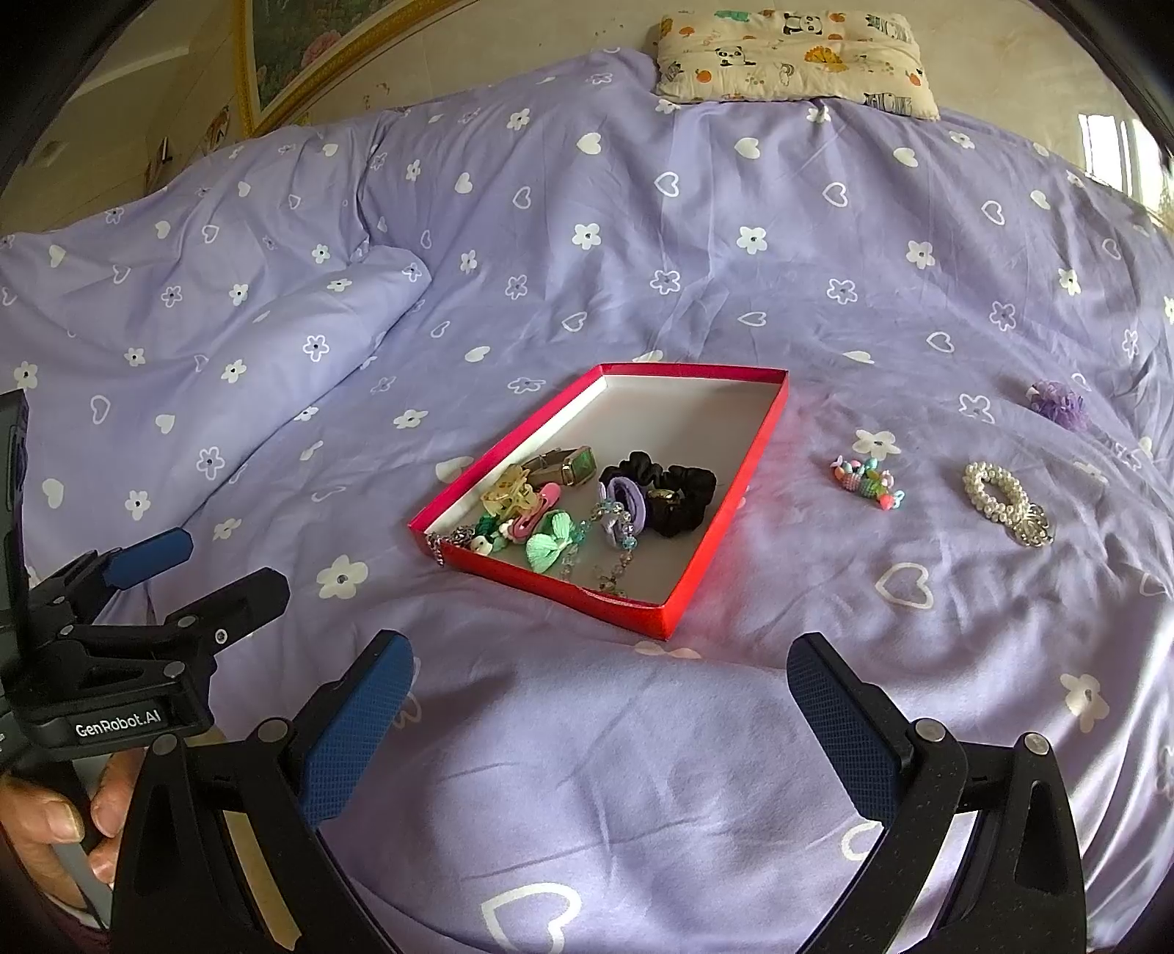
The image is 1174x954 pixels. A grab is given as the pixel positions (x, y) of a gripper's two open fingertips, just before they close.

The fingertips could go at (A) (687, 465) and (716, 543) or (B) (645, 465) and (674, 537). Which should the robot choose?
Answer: B

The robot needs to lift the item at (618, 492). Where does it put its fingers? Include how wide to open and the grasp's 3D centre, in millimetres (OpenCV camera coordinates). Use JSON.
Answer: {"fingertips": [[593, 478], [655, 545]], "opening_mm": 89, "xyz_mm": [16, 4, 303]}

